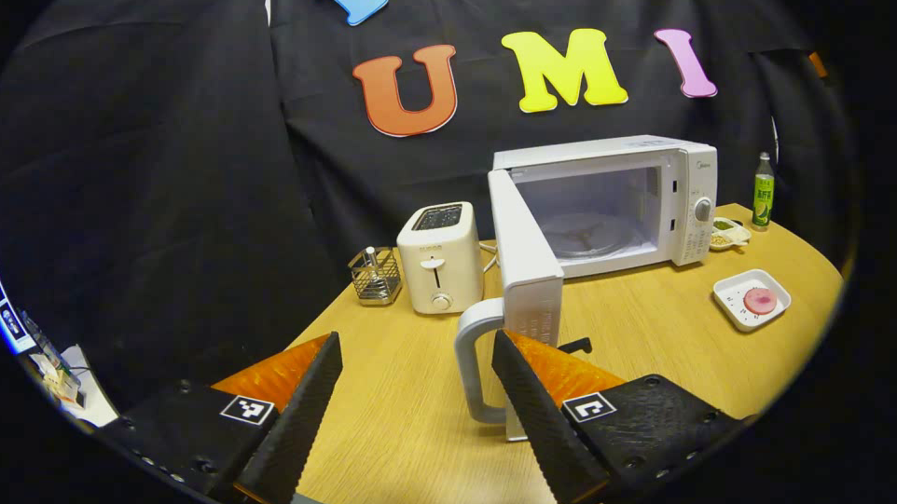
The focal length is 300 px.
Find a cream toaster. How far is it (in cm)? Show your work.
Pixel: (437, 238)
Edge pixels: (402, 266), (480, 253)
Size in pixels = √((480 - 402)² + (266 - 253)²) = 79 px
Real size ≈ 11.8 cm
Depth = focal length × real size / size in pixels = 300 × 11.8 / 79 = 44.8 cm
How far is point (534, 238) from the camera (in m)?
0.170
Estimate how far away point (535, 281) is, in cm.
12.7
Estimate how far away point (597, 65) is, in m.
0.657
